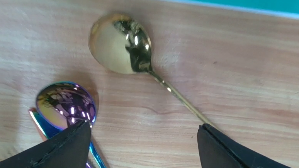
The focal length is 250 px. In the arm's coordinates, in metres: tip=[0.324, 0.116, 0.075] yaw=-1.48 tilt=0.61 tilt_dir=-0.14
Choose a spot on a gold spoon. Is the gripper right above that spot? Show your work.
Gold spoon: pixel (124, 44)
Going straight down, the gripper lands at: (132, 97)
Offset right in the image ≈ -0.007 m
Offset up in the image ≈ 0.044 m
Image right, in the arm's axes = (cos(yaw), sin(yaw)) = (cos(-1.48), sin(-1.48)) = (0.091, -0.996)
Image up, in the arm's axes = (-sin(yaw), cos(yaw)) = (0.996, 0.091)
Move = offset right × image right + offset up × image up = -0.007 × (0.091, -0.996) + 0.044 × (0.996, 0.091) = (0.043, 0.011) m
Target = tip + move = (0.324, 0.116) + (0.043, 0.011) = (0.367, 0.127) m
Distance to move = √(0.043² + 0.011²) = 0.044 m
Lined up (within 0.02 m)? 0.044 ≥ 0.02, so no
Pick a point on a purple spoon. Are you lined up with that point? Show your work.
Purple spoon: pixel (66, 104)
Going straight down, the gripper lands at: (132, 97)
Offset right in the image ≈ -0.051 m
Offset up in the image ≈ 0.003 m
Image right, in the arm's axes = (cos(yaw), sin(yaw)) = (cos(-1.48), sin(-1.48)) = (0.091, -0.996)
Image up, in the arm's axes = (-sin(yaw), cos(yaw)) = (0.996, 0.091)
Move = offset right × image right + offset up × image up = -0.051 × (0.091, -0.996) + 0.003 × (0.996, 0.091) = (-0.002, 0.051) m
Target = tip + move = (0.324, 0.116) + (-0.002, 0.051) = (0.322, 0.167) m
Distance to move = √((-0.002)² + 0.051²) = 0.051 m
Lined up (within 0.02 m)? 0.051 ≥ 0.02, so no
